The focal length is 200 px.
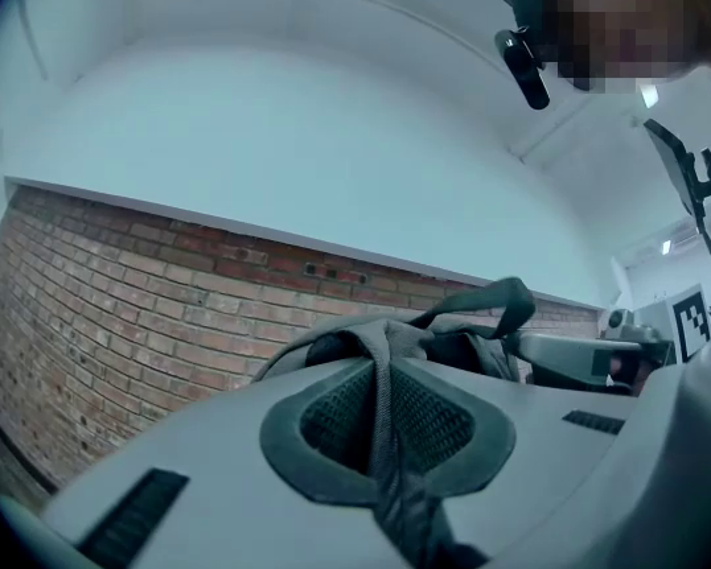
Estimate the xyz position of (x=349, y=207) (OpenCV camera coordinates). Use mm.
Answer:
(-25, -267, 667)

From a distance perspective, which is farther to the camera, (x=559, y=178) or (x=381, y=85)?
(x=559, y=178)

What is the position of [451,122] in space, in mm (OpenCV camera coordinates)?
(677, -1187, 1076)

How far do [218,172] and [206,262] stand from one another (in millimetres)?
307

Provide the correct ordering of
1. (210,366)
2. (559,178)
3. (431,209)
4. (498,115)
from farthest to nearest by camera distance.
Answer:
(559,178) → (498,115) → (431,209) → (210,366)

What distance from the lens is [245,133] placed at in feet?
2.01

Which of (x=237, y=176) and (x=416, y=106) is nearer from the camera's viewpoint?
(x=237, y=176)

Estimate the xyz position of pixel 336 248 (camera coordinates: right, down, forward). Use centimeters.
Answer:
(-6.5, -11.8, 65.9)

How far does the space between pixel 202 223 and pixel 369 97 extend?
110.3 centimetres

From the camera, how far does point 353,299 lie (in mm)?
743

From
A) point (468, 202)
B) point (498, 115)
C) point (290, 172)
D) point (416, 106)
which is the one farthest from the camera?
point (498, 115)

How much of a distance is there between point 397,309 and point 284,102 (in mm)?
1071

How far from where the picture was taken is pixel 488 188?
3.235ft

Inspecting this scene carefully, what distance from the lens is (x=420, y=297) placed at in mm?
822

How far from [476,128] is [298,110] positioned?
57.45 inches

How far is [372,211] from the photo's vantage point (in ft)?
2.27

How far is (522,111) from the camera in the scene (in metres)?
1.10

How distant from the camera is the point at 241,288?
64.3 cm

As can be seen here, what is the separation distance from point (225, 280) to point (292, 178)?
41.5 centimetres

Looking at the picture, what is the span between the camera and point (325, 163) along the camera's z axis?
68.3 cm

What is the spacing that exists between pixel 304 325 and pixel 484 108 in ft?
7.62

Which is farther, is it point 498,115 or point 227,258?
point 498,115

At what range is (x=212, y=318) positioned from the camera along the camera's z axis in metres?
0.59
